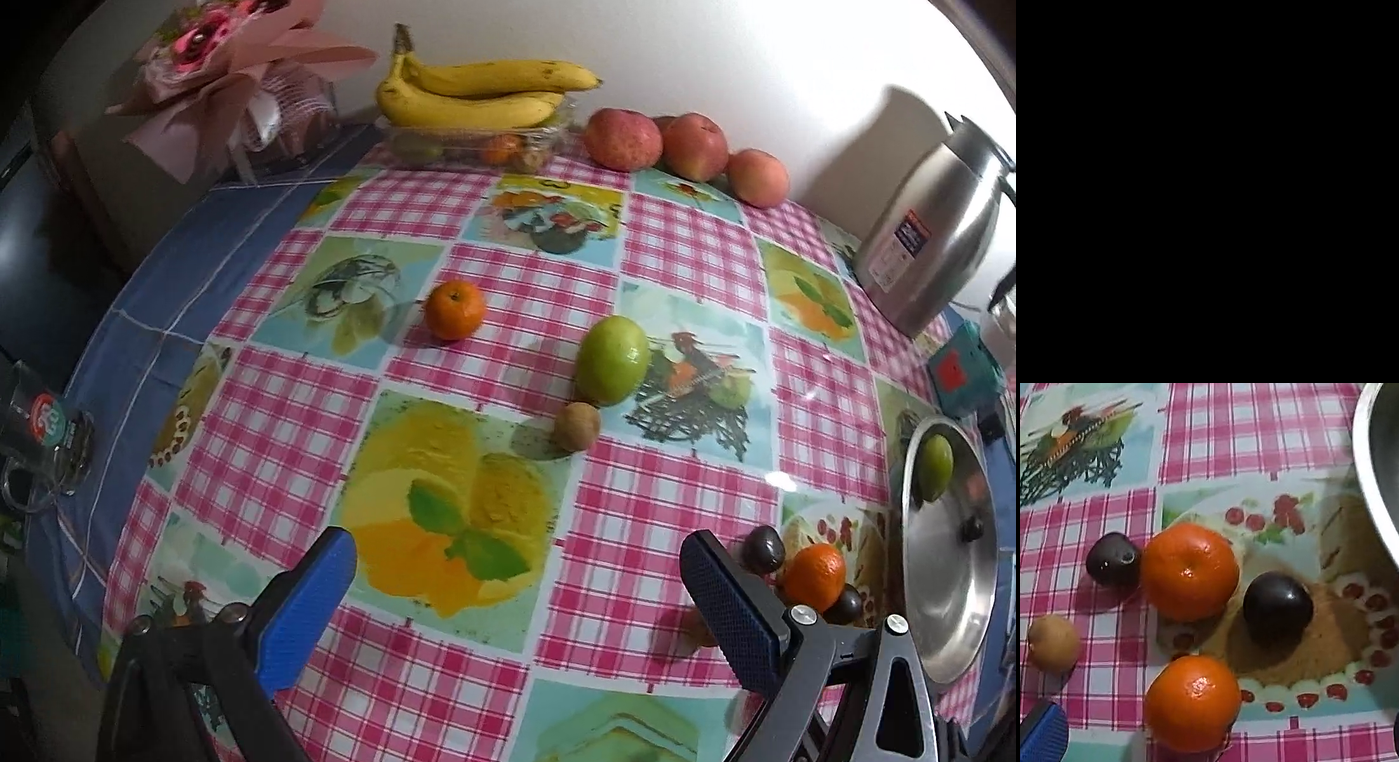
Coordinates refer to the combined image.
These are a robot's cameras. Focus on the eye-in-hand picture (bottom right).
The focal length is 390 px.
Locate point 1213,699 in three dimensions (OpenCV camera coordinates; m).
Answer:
(0.001, 0.042, 0.125)

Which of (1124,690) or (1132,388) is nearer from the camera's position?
(1124,690)

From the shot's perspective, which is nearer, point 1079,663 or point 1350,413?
point 1079,663

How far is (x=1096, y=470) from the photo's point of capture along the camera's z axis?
0.220m

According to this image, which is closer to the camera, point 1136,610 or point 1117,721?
point 1117,721

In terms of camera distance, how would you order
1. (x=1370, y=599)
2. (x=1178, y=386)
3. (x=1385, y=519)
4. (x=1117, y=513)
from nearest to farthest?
(x=1385, y=519) < (x=1370, y=599) < (x=1117, y=513) < (x=1178, y=386)

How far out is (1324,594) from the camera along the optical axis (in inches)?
6.43

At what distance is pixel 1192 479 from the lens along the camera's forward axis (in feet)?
0.662

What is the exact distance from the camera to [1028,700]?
0.168m

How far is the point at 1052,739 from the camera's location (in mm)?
98

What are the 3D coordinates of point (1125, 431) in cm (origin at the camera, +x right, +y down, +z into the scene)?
(-5.3, -8.9, 23.0)

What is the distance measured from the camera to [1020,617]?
0.619 feet

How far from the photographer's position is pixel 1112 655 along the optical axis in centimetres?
17.0

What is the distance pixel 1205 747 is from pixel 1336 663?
6.3 cm

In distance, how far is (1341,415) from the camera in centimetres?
20.4

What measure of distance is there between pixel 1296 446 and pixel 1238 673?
4.85 inches

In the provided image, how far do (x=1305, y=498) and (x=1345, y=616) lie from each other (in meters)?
0.062

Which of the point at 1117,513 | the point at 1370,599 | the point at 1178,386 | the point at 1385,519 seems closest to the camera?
the point at 1385,519

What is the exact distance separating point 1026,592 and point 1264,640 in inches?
5.07

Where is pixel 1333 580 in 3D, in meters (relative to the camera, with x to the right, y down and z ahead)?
(0.055, 0.003, 0.165)

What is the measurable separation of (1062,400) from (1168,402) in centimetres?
9.3

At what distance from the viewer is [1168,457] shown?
21.2cm
